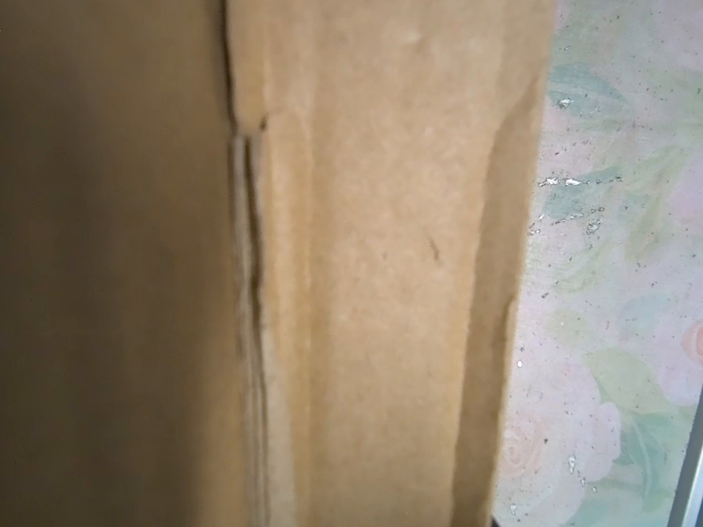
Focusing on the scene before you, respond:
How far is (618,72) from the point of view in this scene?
0.704ft

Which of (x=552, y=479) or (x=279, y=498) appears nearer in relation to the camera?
(x=279, y=498)

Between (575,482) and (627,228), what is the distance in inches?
5.95

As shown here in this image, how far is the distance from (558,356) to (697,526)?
14.7cm

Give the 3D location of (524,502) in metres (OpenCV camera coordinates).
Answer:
(0.111, 0.143, 0.234)

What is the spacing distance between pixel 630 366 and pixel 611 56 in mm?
169

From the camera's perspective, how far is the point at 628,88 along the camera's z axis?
0.706ft

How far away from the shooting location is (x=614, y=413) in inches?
9.04

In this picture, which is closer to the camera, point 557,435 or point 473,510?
point 473,510

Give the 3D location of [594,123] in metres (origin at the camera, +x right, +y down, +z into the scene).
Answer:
(0.138, -0.073, 0.217)

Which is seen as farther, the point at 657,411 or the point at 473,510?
the point at 657,411

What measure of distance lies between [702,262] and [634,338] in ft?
0.19

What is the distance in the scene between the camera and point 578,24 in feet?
0.70

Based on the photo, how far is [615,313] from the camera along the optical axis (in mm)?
225

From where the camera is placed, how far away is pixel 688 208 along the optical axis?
0.22 metres

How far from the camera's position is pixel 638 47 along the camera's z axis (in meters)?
0.21

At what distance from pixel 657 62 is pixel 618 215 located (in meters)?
0.08

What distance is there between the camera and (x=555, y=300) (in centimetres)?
22.4

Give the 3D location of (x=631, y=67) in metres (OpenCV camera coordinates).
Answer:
(0.156, -0.101, 0.214)

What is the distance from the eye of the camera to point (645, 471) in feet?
0.76

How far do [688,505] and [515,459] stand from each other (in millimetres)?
120
